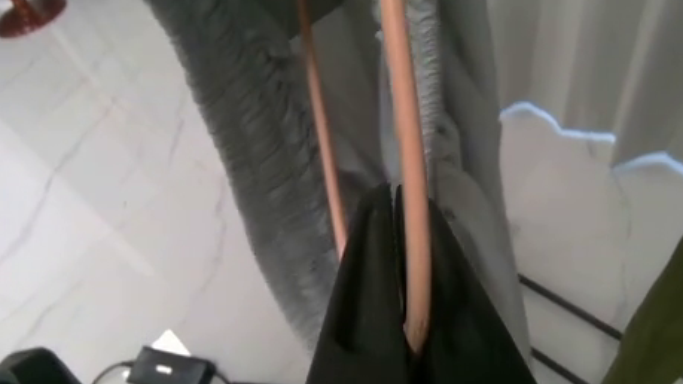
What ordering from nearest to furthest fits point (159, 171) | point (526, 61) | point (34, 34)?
point (526, 61) → point (159, 171) → point (34, 34)

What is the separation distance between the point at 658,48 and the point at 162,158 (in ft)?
5.067

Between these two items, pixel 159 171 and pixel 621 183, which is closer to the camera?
pixel 621 183

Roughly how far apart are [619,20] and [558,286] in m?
0.655

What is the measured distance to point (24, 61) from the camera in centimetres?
246.2

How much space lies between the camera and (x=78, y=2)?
272.3 centimetres

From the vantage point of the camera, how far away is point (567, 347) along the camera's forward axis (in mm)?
1068

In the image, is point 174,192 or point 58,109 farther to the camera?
point 58,109

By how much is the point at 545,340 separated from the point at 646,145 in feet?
2.030

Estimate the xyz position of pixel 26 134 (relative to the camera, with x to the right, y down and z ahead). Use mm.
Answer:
(-1321, -238, 2053)

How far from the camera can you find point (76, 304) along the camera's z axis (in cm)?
143.7

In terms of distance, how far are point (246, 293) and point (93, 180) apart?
833 mm

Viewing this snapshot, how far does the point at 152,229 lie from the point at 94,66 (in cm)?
113.0

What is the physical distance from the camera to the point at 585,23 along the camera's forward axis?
1.198 meters

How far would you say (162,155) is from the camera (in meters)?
1.786

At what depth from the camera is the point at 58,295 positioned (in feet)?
4.828

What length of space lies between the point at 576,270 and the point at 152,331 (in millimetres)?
1137

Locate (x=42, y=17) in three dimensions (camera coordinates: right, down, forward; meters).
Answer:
(-1.641, -0.957, 2.719)

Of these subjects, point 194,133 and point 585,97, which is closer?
point 585,97

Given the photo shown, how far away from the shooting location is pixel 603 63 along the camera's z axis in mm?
1243

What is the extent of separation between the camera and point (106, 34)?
2431 mm

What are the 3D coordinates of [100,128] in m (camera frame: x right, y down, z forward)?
(-0.964, -0.251, 1.964)

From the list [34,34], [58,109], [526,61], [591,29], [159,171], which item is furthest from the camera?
[34,34]
